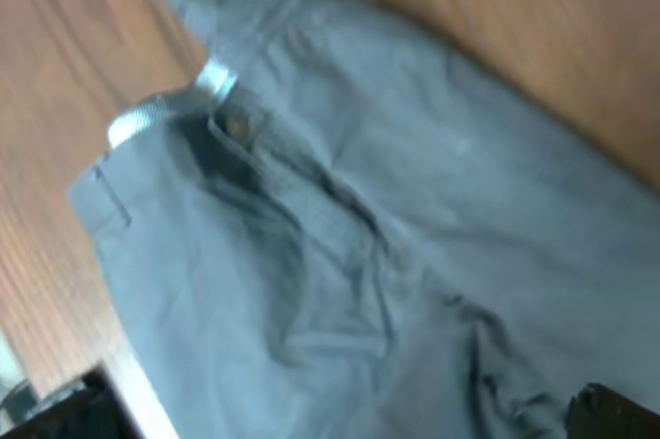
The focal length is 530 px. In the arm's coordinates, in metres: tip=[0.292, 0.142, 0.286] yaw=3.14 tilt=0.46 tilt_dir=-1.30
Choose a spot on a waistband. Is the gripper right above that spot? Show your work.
Waistband: pixel (168, 100)
Going straight down, the gripper lands at: (391, 272)
Offset right in the image ≈ -0.154 m
Offset up in the image ≈ 0.119 m
Image right, in the arm's axes = (cos(yaw), sin(yaw)) = (cos(3.14), sin(3.14)) = (-1.000, 0.002)
Image up, in the arm's axes = (-sin(yaw), cos(yaw)) = (-0.002, -1.000)
Move = offset right × image right + offset up × image up = -0.154 × (-1.000, 0.002) + 0.119 × (-0.002, -1.000) = (0.154, -0.119) m
Target = tip + move = (0.292, 0.142) + (0.154, -0.119) = (0.446, 0.023) m
Length of the move = √(0.154² + (-0.119)²) = 0.195 m
Lined up (within 0.02 m)? 0.195 ≥ 0.02, so no
